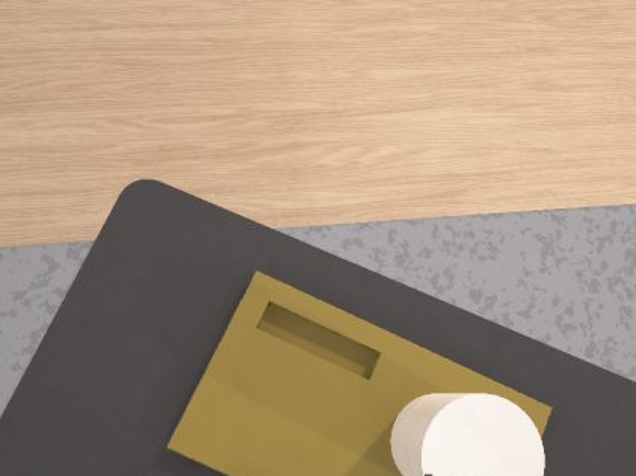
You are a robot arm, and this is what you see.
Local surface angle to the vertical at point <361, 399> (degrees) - 90 deg
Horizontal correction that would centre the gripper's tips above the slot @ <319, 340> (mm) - 42 mm
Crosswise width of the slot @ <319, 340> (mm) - 12 mm
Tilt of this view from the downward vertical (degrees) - 16 deg
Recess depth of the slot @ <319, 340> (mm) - 8 mm
